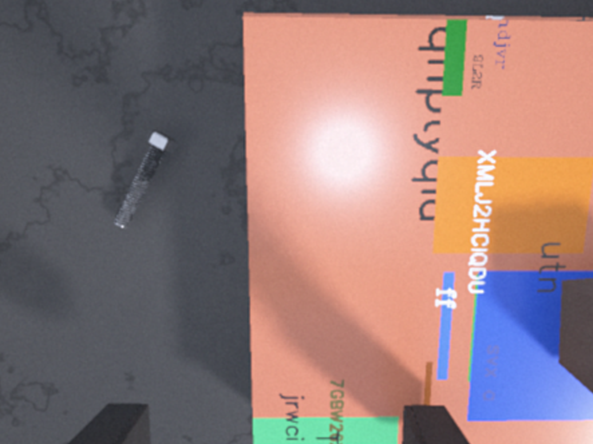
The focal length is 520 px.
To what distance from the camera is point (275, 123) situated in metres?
0.131

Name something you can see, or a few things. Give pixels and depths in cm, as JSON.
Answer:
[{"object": "book", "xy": [479, 228], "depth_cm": 13.5}, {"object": "bolt", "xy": [143, 175], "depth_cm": 15.6}]

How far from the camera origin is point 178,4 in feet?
0.504

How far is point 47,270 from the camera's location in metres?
0.167

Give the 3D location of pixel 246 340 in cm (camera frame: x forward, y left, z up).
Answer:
(17.0, 1.6, -3.9)

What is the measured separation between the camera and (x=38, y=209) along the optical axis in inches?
6.46

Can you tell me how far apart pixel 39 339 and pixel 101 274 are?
0.101 ft

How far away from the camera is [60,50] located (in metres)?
0.156

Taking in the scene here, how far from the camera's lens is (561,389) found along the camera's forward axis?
0.466 feet

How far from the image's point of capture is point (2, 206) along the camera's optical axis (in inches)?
6.46

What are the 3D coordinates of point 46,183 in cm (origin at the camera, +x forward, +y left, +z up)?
(16.3, 7.6, 1.1)

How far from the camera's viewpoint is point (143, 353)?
172 millimetres
